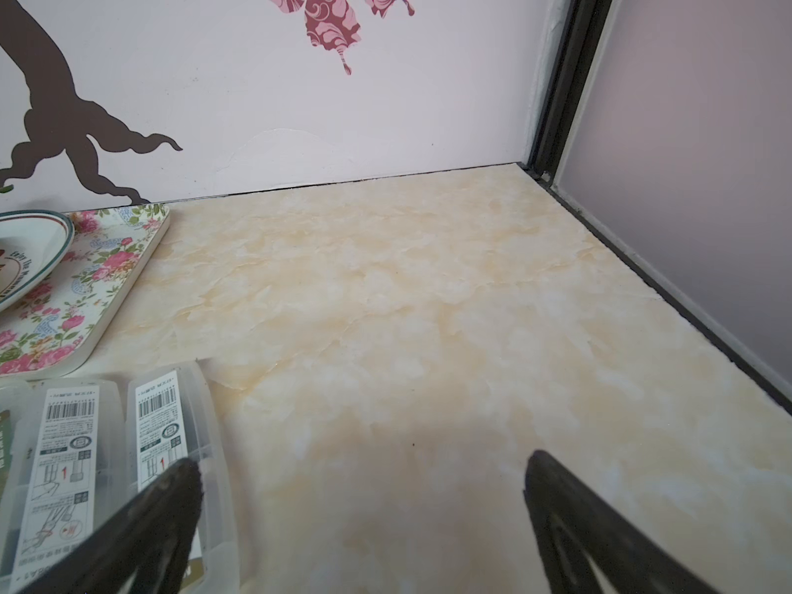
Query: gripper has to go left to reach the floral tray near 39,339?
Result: Yes.
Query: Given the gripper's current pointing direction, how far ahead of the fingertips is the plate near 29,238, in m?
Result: 0.257 m.
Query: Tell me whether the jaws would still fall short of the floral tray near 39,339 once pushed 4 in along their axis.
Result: Yes.
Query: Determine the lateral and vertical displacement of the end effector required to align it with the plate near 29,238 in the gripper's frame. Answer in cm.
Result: Left by 34.1 cm and down by 2.3 cm.
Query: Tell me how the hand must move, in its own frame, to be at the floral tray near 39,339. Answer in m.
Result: Left by 0.254 m, down by 0.063 m and forward by 0.149 m.
